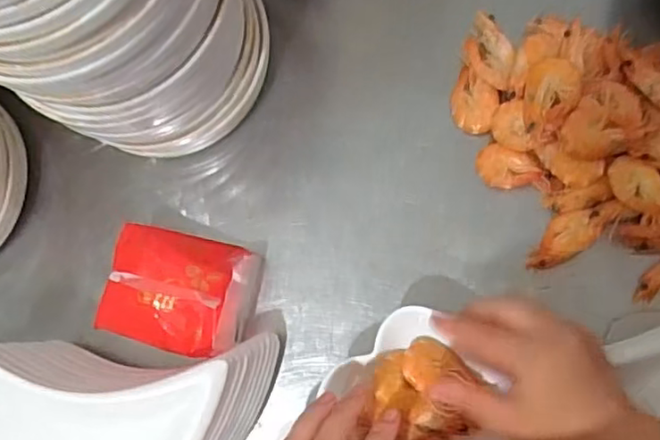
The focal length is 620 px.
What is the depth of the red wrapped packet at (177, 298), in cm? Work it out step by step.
Edge pixels: (108, 275), (254, 311)
Real span ≈ 12.5 cm
Apparent span = √((254 - 108)² + (311 - 275)²) = 150 px
Distance = focal length × real span / apparent span = 620 × 12.5 / 150 = 51.7 cm
